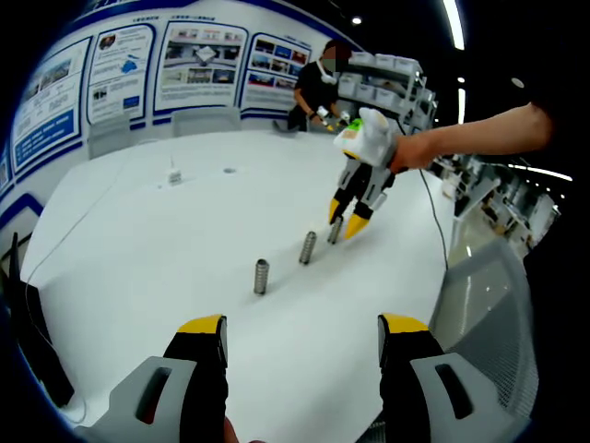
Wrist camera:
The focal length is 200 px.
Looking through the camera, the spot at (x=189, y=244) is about 281 millimetres away.
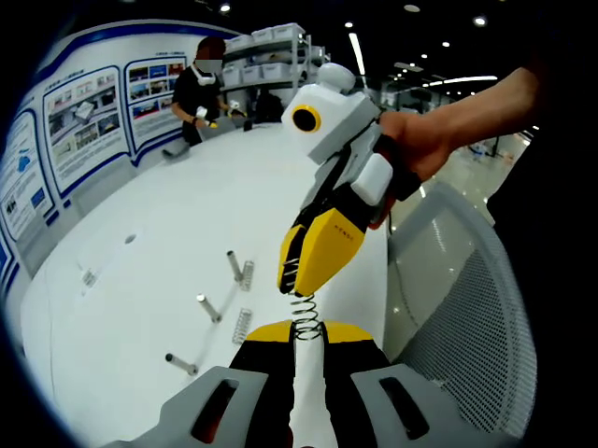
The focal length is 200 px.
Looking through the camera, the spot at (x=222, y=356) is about 203 millimetres away.
